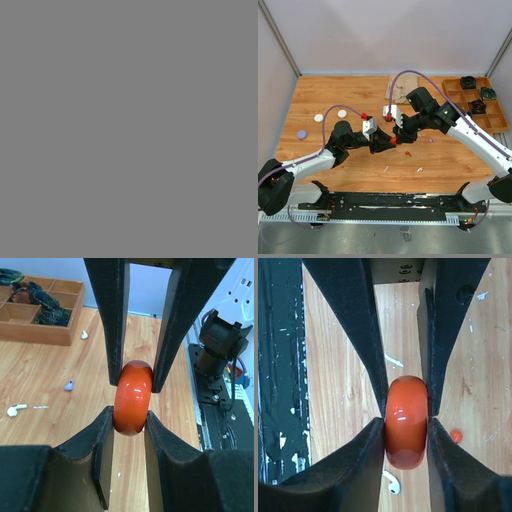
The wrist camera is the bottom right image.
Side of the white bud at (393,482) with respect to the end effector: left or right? left
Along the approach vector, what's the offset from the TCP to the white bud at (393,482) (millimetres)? 72
